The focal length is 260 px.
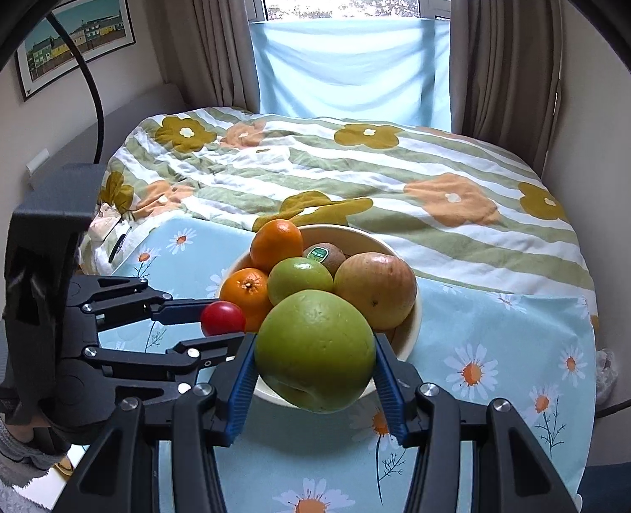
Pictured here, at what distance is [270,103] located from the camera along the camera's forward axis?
139.4 centimetres

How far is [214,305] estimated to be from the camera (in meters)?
0.17

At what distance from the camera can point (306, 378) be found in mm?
81

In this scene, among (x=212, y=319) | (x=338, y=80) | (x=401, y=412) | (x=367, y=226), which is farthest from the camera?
(x=338, y=80)

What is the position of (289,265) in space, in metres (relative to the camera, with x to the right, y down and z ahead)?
(-0.021, 0.007, 0.207)

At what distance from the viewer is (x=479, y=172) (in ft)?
2.41

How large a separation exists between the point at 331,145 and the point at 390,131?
0.26 metres

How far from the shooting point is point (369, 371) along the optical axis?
0.295 feet

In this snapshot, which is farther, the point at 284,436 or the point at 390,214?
the point at 390,214

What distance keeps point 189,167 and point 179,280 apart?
2.727 feet

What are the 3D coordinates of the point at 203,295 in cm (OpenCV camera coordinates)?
(-13.7, 4.7, 29.1)

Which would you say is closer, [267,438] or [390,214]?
[267,438]

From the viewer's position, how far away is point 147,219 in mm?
739

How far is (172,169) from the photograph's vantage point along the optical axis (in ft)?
3.04

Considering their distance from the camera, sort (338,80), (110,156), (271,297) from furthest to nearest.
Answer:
1. (338,80)
2. (110,156)
3. (271,297)

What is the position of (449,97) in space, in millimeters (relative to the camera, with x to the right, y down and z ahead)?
(698, -854, 1032)

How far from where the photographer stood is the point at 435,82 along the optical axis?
1.02 metres

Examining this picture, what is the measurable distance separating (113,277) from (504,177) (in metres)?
1.05

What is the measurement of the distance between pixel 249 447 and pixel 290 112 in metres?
1.63

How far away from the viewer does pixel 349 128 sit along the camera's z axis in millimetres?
978

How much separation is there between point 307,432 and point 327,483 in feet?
0.16

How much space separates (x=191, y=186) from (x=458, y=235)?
0.91 meters

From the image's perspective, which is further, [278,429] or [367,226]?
[367,226]
